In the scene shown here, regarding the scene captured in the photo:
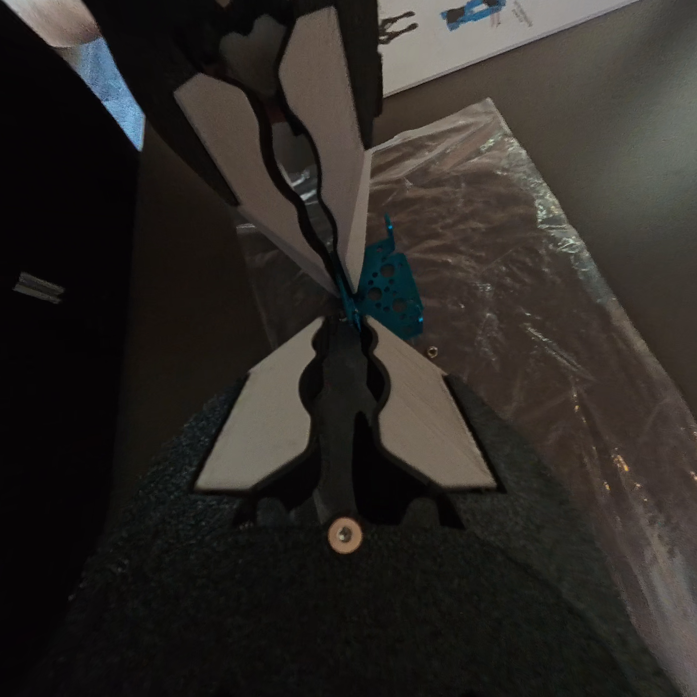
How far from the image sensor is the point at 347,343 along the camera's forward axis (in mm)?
160

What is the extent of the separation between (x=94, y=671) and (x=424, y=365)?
3.64 inches

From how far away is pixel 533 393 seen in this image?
0.143m

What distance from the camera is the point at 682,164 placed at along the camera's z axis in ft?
0.521

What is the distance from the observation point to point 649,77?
17.3 cm

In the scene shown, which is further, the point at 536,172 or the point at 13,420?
the point at 536,172

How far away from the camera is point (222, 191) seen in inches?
4.78

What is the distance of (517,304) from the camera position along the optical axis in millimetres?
154

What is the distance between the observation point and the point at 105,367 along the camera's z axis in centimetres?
16.5

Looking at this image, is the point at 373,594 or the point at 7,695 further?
the point at 7,695

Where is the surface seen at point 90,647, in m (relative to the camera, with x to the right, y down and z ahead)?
(-0.036, 0.041, 0.040)

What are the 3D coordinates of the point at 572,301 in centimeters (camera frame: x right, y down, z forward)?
(11.5, -2.4, 15.0)

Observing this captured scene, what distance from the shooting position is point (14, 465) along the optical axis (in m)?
0.119

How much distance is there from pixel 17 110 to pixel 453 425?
0.227m

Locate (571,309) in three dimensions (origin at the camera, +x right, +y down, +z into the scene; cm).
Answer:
(11.4, -2.0, 14.9)

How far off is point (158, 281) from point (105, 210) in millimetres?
50

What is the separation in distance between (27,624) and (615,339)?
0.935ft

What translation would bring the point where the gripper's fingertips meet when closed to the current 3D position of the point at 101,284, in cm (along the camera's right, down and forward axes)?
(-14.1, -2.2, 1.6)

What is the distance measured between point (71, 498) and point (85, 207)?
15.2cm

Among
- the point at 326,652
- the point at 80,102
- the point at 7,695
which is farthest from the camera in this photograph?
the point at 80,102

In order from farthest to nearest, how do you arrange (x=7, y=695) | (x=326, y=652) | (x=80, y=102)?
(x=80, y=102) → (x=7, y=695) → (x=326, y=652)

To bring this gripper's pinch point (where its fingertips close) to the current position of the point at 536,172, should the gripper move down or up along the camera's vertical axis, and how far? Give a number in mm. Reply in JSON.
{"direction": "up", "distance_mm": 86}

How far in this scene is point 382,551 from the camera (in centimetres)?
4.9

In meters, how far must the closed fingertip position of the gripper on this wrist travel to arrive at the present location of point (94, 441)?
0.148

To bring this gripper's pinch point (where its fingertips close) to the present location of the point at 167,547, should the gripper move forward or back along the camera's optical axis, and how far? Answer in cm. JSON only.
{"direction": "back", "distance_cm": 9.9}

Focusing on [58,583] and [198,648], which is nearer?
[198,648]

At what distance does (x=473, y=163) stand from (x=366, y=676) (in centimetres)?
21.8
